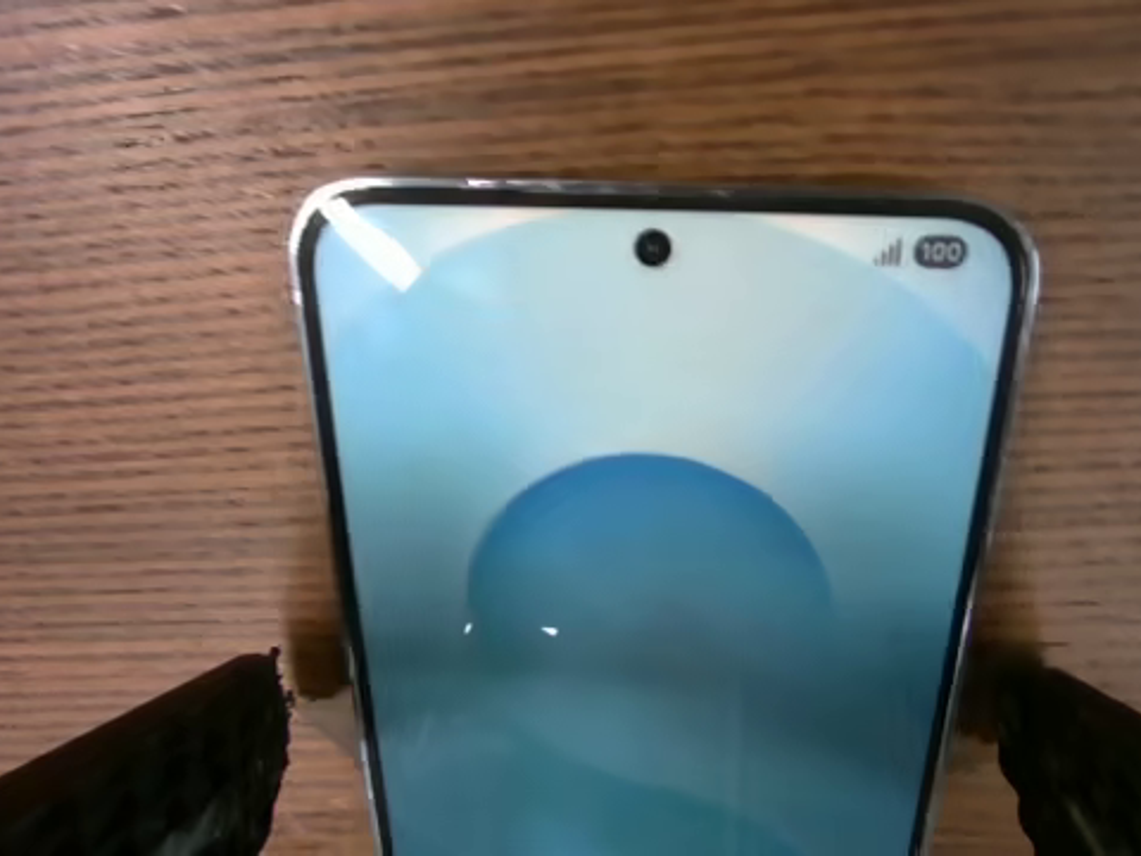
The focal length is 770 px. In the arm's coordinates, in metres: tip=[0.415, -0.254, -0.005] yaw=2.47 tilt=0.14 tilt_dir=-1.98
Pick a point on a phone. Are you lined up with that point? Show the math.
Phone: pixel (657, 548)
Spot straight below the gripper: (652, 699)
Gap right in the picture ≈ 0.000 m
Gap up in the picture ≈ 0.021 m
Picture right, in the arm's axes = (cos(yaw), sin(yaw)) = (cos(2.47), sin(2.47)) = (-0.783, 0.622)
Picture up, in the arm's axes = (-sin(yaw), cos(yaw)) = (-0.622, -0.783)
Move = gap right × picture right + gap up × picture up = 0.000 × (-0.783, 0.622) + 0.021 × (-0.622, -0.783) = (-0.013, -0.016) m
Goal = tip + move = (0.415, -0.254) + (-0.013, -0.016) = (0.402, -0.270) m
Distance to move = √((-0.013)² + (-0.016)²) = 0.021 m
Lined up (within 0.02 m)? 0.021 ≥ 0.02, so no
